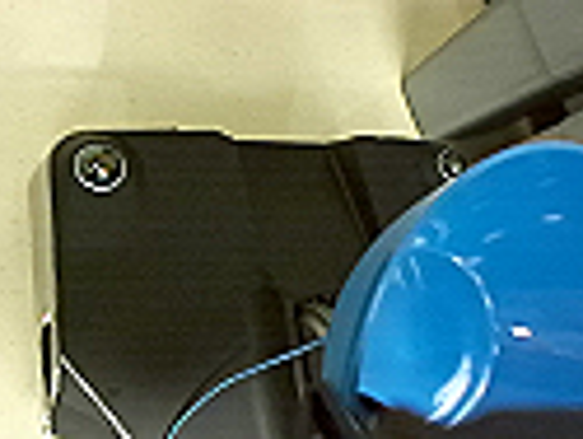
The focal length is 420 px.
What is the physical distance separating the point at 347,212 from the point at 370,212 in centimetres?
3.6

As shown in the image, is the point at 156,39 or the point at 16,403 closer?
the point at 16,403

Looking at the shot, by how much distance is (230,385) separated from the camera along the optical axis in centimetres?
43.2

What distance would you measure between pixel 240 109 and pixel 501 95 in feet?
1.815

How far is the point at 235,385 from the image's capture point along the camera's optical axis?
0.433 metres

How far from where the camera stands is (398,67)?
1170 mm

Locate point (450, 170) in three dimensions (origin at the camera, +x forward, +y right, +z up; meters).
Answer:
(0.717, 0.260, 0.081)

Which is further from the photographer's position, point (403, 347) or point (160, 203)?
point (160, 203)

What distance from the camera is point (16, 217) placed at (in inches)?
26.51

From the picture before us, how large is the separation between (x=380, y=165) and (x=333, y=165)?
0.071 m

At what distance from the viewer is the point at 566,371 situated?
0.191m

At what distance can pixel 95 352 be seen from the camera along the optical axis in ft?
1.332

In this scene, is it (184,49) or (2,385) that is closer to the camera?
(2,385)

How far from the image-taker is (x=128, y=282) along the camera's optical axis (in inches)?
17.36

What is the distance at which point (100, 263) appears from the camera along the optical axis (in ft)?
1.436

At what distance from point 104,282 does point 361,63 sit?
0.911 meters

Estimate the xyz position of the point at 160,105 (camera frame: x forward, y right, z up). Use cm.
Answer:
(85.0, -26.8, 23.5)

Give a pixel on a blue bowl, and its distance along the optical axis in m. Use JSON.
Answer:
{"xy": [529, 291], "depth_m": 0.212}
